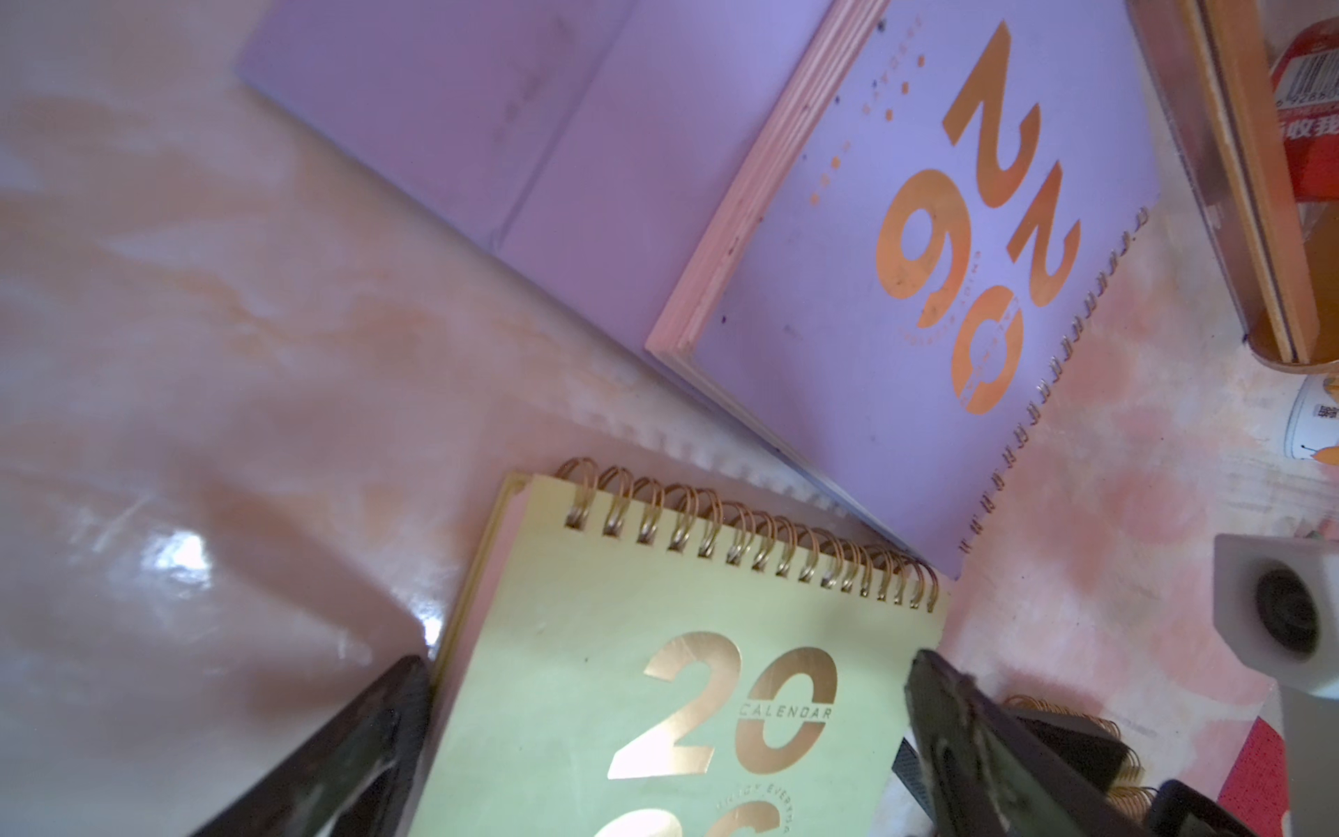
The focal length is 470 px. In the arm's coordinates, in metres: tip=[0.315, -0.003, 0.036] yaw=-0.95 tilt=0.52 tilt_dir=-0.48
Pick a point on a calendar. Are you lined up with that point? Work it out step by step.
Calendar: pixel (651, 688)
Going straight down, the gripper lands at: (640, 641)
Offset right in the image ~ 0.003 m
Offset up in the image ~ -0.012 m
Image right, in the arm's axes = (cos(yaw), sin(yaw)) = (cos(-0.95), sin(-0.95)) = (0.582, -0.813)
Image up, in the arm's axes = (-sin(yaw), cos(yaw)) = (0.813, 0.582)
Move = offset right * image right + offset up * image up = 0.003 * (0.582, -0.813) + (-0.012) * (0.813, 0.582) = (-0.008, -0.009) m
Goal = tip + move = (0.315, -0.003) + (-0.008, -0.009) = (0.307, -0.012) m
Distance to move = sqrt((-0.008)**2 + (-0.009)**2) = 0.012 m
Lined up (within 0.02 m)? 0.012 < 0.02, so yes
